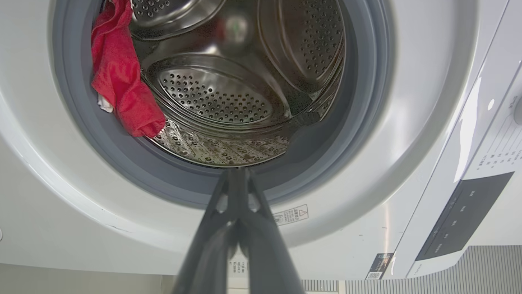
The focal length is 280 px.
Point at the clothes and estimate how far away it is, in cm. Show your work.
Position in the image: (120, 73)
Opposite edges: (101, 12), (139, 136)
Apparent size = sqrt((139 - 101)^2 + (136 - 12)^2) = 130 px
Real size ≈ 15.3 cm
Depth = focal length * real size / apparent size = 280 * 15.3 / 130 = 33.0 cm
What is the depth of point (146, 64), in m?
0.661
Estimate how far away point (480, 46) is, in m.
0.247
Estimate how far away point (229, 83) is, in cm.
69.0
